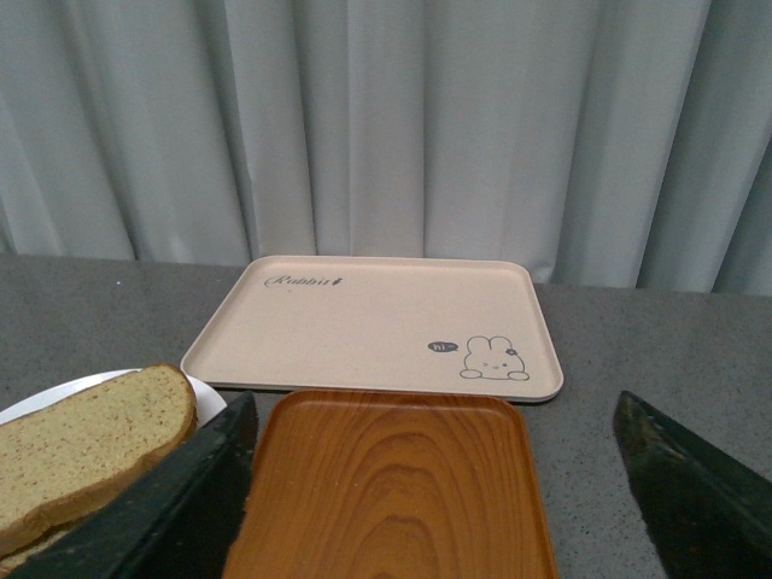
**Question:** Tell me the up/down offset of the toast at pixel (74, 452) relative to the end effector's line of sight in the wrist image.
(1) 17.8 centimeters up
(2) 17.8 centimeters down
**Answer:** 2

**Question:** how far from the orange wood-grain tray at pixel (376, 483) are the gripper tips right now
(1) 29.7 centimeters
(2) 6.7 centimeters
(3) 14.1 centimeters
(4) 3.2 centimeters
**Answer:** 1

**Question:** In the left-right direction, how far is the plate at pixel (210, 403) from the fingers?
(1) 15.6 centimeters to the left
(2) 15.6 centimeters to the right
**Answer:** 1

**Question:** How much should the hand move up or down, in its own frame, to line up with the plate at pixel (210, 403)?
(1) 21.0 centimeters down
(2) 21.0 centimeters up
**Answer:** 1

**Question:** How far does the hand need to go straight ahead to be even with the toast at pixel (74, 452)?
(1) 7.8 centimeters
(2) 14.3 centimeters
**Answer:** 2

**Question:** what's the forward distance to the plate at pixel (210, 403) from the fingertips along the gripper's axis
(1) 22.5 centimeters
(2) 31.7 centimeters
**Answer:** 1

**Question:** Horizontal alignment with the toast at pixel (74, 452) requires moving which way, left or right?
(1) left
(2) right
**Answer:** 1

